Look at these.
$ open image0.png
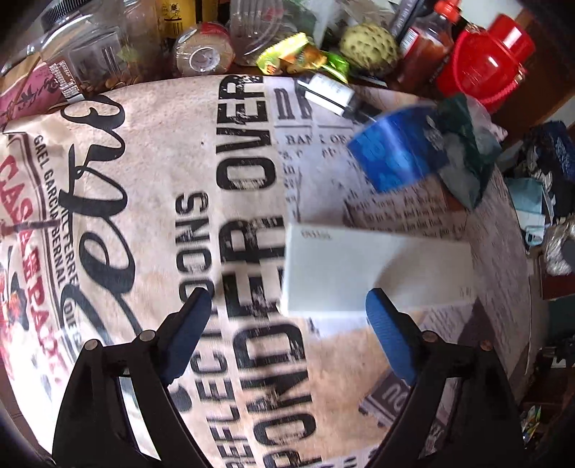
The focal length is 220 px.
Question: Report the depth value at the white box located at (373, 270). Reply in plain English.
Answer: Around 11.9 centimeters.

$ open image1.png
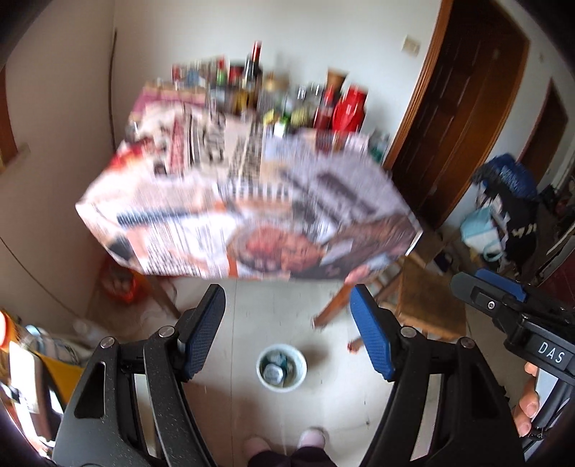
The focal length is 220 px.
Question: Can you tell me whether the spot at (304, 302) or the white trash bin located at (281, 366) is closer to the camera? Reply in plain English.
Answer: Should be the white trash bin located at (281, 366).

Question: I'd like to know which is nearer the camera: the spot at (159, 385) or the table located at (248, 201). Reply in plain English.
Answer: The spot at (159, 385) is nearer.

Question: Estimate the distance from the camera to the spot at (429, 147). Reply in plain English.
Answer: Depth: 151.9 centimeters.

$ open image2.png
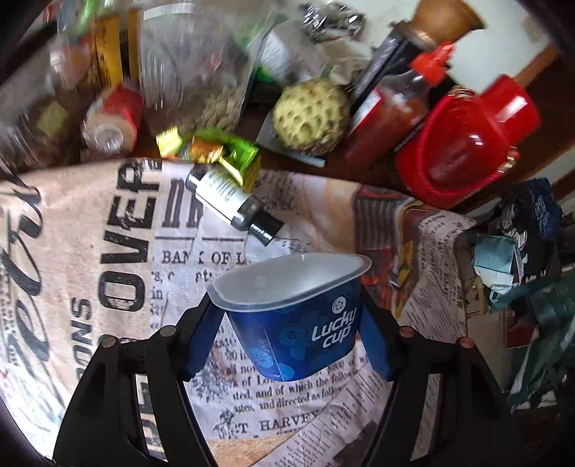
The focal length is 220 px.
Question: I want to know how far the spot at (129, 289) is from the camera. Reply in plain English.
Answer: About 11.8 centimeters from the camera.

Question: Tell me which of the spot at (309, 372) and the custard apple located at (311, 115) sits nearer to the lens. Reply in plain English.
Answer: Closer: the spot at (309, 372)

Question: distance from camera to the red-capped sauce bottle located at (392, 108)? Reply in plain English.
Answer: 15.9 centimeters.

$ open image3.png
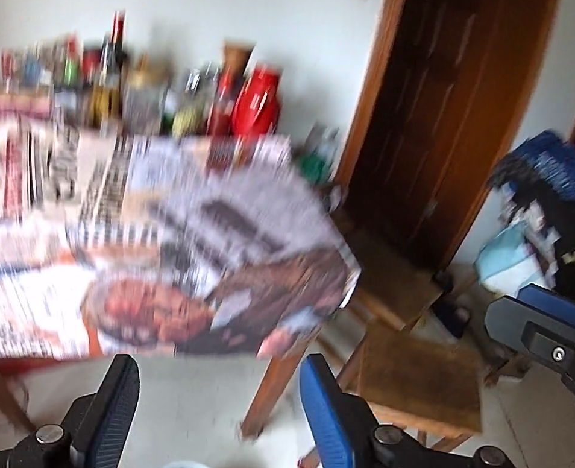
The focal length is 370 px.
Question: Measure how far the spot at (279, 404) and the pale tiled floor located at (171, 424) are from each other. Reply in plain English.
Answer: About 34.9 centimeters apart.

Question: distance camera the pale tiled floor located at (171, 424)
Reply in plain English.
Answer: 94.4 centimeters, roughly.

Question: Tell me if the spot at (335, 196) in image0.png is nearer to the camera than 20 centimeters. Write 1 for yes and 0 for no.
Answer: 1

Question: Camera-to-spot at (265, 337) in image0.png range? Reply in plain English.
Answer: Close to 11.2 centimeters.

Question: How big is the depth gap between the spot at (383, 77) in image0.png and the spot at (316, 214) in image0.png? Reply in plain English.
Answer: Around 5.7 centimeters deeper.

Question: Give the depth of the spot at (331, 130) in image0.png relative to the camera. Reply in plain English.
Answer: It's about 15.9 centimeters away.

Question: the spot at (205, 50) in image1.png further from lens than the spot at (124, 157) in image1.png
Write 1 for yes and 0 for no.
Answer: 1

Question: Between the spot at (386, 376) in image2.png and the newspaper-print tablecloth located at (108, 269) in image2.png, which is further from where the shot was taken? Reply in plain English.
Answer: It's the newspaper-print tablecloth located at (108, 269) in image2.png.

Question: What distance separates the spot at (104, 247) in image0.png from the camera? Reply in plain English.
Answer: 10.9 centimeters, roughly.

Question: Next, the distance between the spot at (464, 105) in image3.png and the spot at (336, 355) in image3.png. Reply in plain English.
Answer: They're about 134.6 centimeters apart.

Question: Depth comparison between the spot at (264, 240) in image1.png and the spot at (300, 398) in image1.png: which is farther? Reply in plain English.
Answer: My answer is the spot at (300, 398) in image1.png.

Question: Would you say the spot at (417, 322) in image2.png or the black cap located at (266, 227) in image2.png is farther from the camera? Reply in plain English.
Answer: The spot at (417, 322) in image2.png.

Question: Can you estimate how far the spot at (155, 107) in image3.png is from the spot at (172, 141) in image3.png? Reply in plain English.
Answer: Straight line: 8.9 centimeters.

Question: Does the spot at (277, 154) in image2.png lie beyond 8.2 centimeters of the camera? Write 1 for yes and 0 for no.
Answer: 1

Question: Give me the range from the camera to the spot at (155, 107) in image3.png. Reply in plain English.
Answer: Maybe 76.2 centimeters.

